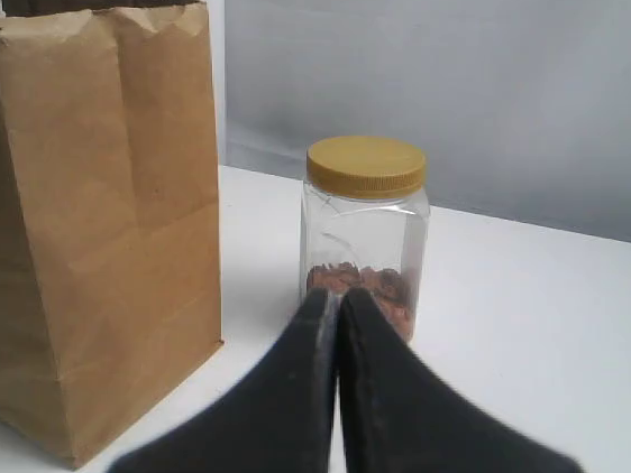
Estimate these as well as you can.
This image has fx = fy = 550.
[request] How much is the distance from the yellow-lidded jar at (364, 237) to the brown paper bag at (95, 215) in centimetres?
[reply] 18.7
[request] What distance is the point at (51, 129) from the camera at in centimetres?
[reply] 27.7
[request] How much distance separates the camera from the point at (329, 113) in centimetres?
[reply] 89.9
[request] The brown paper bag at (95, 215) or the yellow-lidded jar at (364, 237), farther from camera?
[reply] yellow-lidded jar
